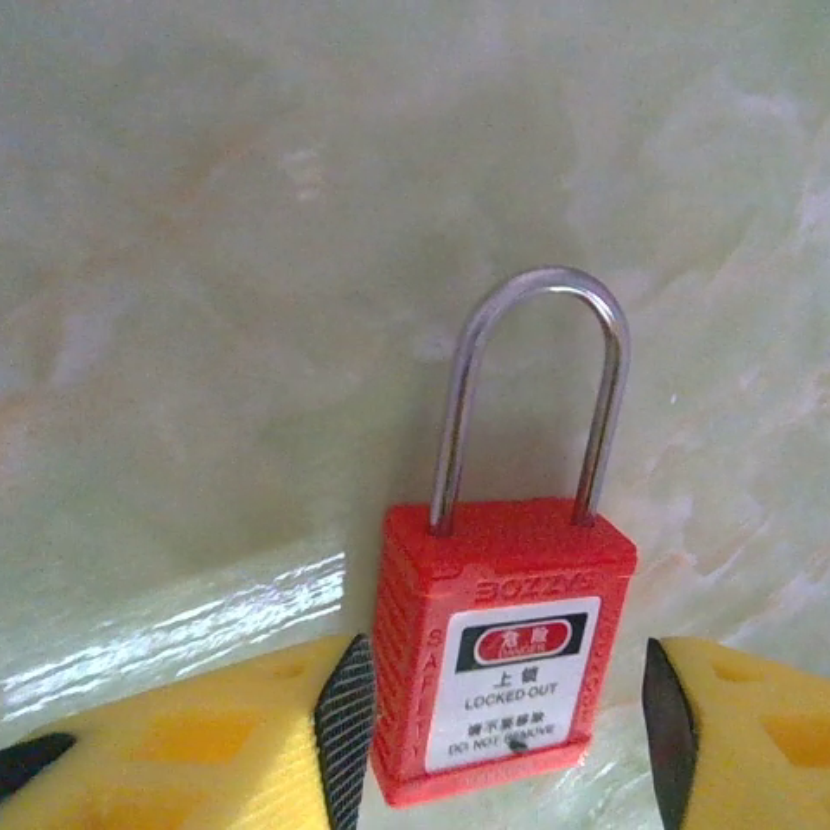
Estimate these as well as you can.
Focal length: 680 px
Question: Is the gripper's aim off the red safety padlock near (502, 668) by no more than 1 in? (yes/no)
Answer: Yes

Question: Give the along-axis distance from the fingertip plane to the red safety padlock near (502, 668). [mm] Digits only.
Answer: 6

